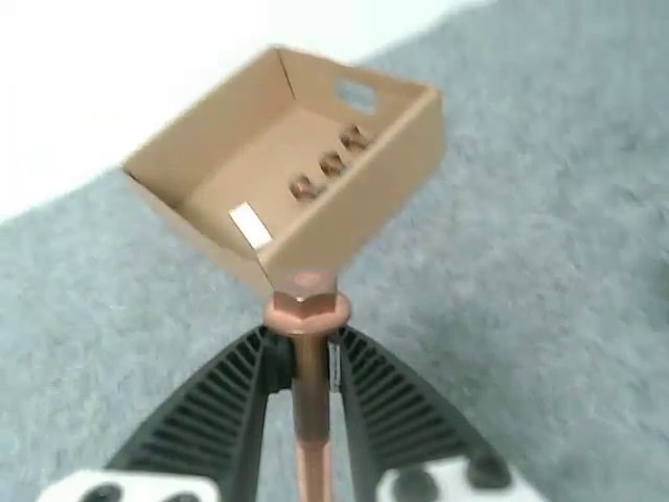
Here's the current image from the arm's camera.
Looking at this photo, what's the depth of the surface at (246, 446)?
3.3 inches
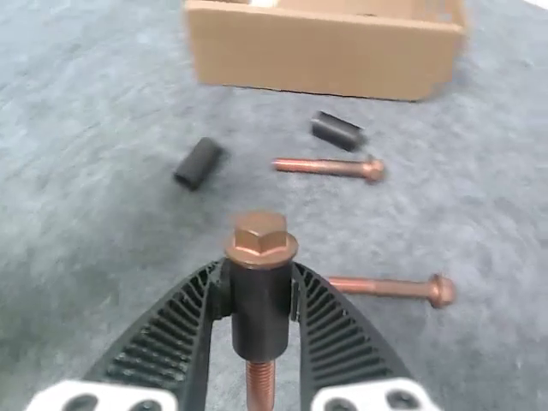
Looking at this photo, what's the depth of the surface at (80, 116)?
11.3 inches
